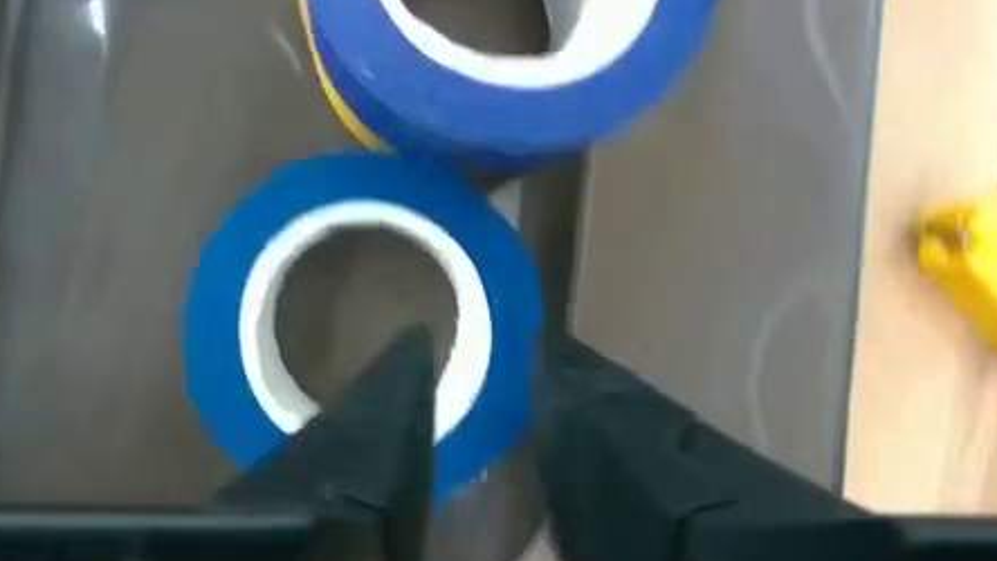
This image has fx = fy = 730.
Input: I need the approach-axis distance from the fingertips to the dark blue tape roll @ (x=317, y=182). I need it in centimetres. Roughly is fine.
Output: 2 centimetres.
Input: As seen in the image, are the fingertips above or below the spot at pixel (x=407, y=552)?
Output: Above.
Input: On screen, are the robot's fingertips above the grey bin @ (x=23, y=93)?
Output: No.
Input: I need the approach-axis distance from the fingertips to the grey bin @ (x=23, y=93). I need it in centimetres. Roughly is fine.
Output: 5 centimetres.
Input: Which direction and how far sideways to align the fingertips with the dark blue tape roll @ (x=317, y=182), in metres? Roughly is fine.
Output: Left by 0.03 metres.
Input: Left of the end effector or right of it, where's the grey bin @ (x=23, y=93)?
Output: Left.
